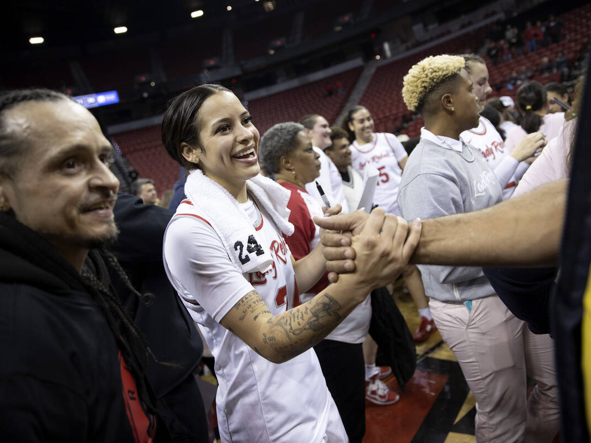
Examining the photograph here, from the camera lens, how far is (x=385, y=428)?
8.12ft

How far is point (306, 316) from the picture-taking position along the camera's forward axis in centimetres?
109

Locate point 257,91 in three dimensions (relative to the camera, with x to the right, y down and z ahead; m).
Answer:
(-2.08, -7.18, 21.80)

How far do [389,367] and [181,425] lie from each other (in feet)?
7.86

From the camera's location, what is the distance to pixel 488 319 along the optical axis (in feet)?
5.81

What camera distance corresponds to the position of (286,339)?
3.49 ft

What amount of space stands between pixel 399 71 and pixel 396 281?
1698 cm

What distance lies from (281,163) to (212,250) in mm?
1450

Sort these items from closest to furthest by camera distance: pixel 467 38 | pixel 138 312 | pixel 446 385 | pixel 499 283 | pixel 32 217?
pixel 32 217, pixel 499 283, pixel 138 312, pixel 446 385, pixel 467 38

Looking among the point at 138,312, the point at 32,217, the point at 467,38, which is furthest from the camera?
the point at 467,38

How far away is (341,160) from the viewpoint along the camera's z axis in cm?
376

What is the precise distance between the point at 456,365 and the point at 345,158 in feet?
6.46

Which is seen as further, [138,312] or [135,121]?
[135,121]

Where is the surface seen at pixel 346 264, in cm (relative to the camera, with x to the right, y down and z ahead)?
(14, 12, 110)

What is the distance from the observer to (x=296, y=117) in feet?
64.3

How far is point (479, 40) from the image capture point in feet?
57.2

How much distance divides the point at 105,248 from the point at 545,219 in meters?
1.21

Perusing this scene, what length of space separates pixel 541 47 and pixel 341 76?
31.3ft

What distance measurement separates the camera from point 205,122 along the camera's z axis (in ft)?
4.74

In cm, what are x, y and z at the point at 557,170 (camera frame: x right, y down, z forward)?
(98, -19, 151)

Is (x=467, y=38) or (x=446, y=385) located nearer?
(x=446, y=385)

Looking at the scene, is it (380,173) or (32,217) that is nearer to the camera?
(32,217)

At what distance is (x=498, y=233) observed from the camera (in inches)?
35.4
